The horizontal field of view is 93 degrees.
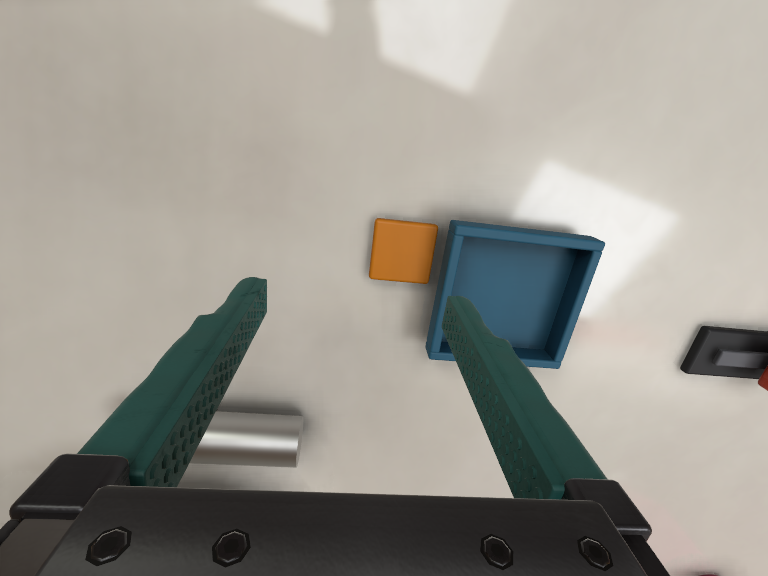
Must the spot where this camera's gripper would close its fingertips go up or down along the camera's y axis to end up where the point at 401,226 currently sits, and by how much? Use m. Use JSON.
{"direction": "up", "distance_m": 0.054}

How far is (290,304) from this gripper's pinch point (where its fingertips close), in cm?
15.5

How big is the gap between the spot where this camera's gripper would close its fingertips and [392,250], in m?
0.126

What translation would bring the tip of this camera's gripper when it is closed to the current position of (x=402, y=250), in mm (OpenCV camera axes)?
(26, -37, 119)

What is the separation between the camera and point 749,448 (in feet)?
1.347

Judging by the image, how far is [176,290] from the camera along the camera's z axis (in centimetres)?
29.7

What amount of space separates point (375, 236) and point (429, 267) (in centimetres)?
5.1

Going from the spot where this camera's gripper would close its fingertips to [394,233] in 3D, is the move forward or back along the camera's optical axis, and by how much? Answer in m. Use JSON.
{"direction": "forward", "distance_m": 0.114}

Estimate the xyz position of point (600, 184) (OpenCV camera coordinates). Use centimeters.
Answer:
(16.9, -8.1, 28.5)

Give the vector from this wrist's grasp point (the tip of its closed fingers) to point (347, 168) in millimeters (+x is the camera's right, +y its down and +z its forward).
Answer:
(-15, -95, 101)

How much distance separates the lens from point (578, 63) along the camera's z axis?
9.89 inches

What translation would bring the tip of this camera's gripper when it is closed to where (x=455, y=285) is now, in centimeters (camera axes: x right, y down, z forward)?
(7.1, -0.9, 13.2)

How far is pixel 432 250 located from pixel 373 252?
1.84 inches

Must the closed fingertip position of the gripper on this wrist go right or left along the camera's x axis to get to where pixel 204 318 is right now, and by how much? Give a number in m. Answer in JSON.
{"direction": "left", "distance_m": 0.048}

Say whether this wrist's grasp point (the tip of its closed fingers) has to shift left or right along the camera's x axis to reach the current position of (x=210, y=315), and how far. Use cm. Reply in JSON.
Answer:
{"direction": "left", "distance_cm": 4.7}

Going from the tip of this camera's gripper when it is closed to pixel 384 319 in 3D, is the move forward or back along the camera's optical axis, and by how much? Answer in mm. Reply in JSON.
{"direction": "forward", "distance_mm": 151}

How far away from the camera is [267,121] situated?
0.831 ft

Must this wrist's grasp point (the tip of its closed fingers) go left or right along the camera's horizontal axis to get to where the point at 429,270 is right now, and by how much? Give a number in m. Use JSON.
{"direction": "right", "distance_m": 0.049}

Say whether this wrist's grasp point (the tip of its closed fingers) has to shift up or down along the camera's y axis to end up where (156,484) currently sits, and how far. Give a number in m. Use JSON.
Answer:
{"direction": "down", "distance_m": 0.032}

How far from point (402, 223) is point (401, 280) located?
47mm
